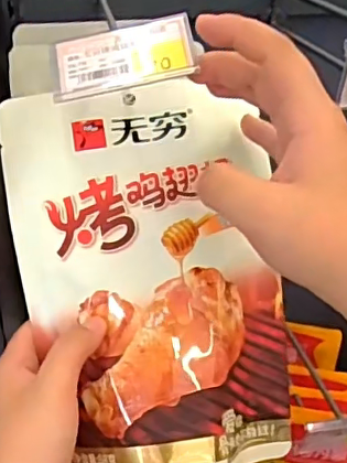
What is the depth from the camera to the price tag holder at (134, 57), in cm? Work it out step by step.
Opposite edges: (58, 73), (194, 42)
Real size across the line of sight: about 7.6 cm
Size in pixels = sqrt((194 - 58)^2 + (73 - 42)^2) = 139 px
Focal length: about 620 px
Distance = focal length * real size / size in pixels = 620 * 7.6 / 139 = 33.9 cm
